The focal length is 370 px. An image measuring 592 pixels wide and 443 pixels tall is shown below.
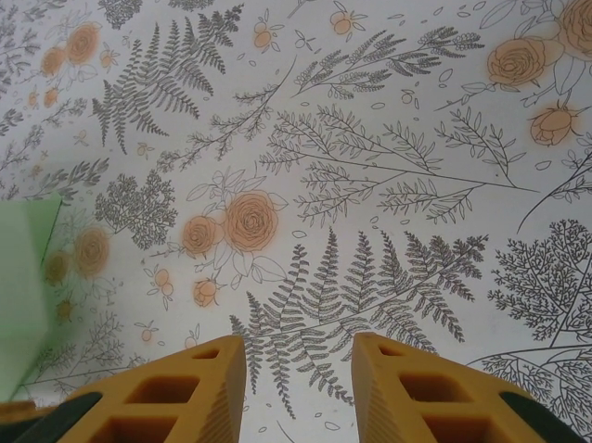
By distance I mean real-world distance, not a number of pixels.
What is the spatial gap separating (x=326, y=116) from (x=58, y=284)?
25.7cm

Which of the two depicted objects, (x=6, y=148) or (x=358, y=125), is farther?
(x=6, y=148)

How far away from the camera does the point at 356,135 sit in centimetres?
21.9

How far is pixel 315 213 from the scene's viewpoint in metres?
0.222

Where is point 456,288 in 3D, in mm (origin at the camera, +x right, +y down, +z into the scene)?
(82, 34, 186)

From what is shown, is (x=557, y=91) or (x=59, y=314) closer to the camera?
(x=557, y=91)

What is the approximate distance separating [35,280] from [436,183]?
0.330m

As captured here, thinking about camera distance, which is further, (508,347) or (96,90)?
(96,90)

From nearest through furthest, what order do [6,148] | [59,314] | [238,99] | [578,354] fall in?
[578,354], [238,99], [59,314], [6,148]

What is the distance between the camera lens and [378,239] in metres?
0.205

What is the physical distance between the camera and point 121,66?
0.309m

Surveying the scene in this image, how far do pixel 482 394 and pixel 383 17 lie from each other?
223 mm

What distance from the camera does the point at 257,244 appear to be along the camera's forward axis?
0.770 ft

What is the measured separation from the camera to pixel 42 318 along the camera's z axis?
304 millimetres

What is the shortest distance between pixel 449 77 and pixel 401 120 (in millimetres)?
34

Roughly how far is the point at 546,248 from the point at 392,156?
90mm

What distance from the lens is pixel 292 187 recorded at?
0.230 meters

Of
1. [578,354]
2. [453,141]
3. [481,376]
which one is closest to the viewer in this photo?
[481,376]

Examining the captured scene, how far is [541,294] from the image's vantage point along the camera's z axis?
0.564ft

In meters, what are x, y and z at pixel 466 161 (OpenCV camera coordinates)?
(0.090, -0.032, 0.193)

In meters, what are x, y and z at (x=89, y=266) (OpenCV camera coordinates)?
(-0.165, 0.036, 0.291)

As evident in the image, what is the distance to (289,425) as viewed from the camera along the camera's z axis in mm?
211

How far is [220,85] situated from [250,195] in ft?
0.289
